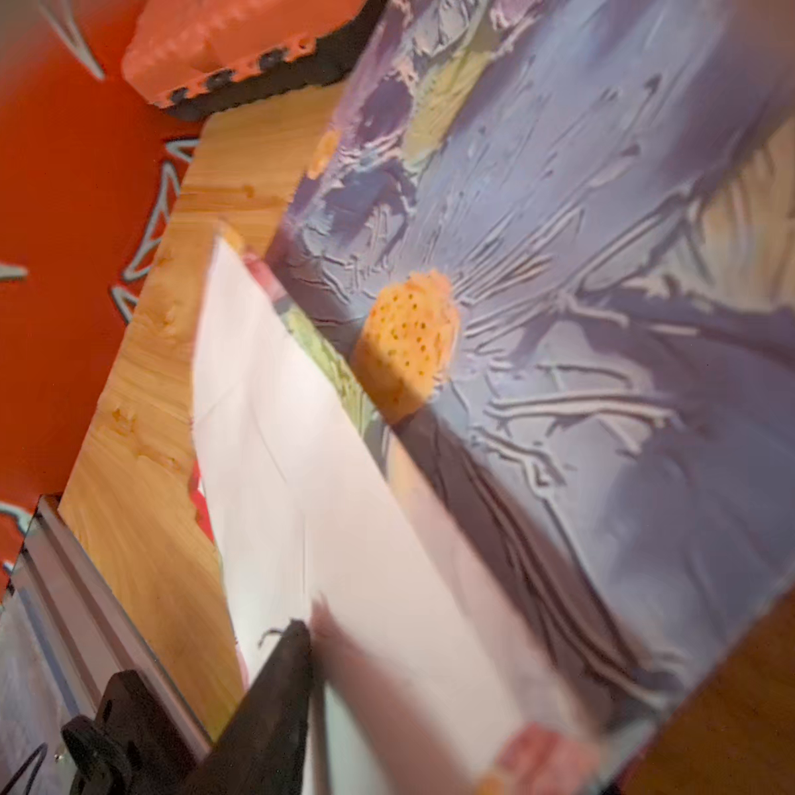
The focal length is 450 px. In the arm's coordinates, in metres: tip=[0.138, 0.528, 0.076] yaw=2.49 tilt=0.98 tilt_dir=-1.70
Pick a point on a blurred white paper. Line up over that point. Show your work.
Blurred white paper: pixel (322, 515)
Spot straight below the gripper: (398, 641)
Offset right in the image ≈ -0.012 m
Offset up in the image ≈ 0.024 m
Image right, in the arm's axes = (cos(yaw), sin(yaw)) = (cos(2.49), sin(2.49)) = (-0.795, 0.606)
Image up, in the arm's axes = (-sin(yaw), cos(yaw)) = (-0.606, -0.795)
Move = offset right · image right + offset up · image up = -0.012 · (-0.795, 0.606) + 0.024 · (-0.606, -0.795) = (-0.005, -0.026) m
Goal = tip + move = (0.138, 0.528) + (-0.005, -0.026) = (0.133, 0.502) m
Length of the move = √((-0.005)² + (-0.026)²) = 0.026 m
Lined up before moving (within 0.02 m)? 0.026 ≥ 0.02, so no
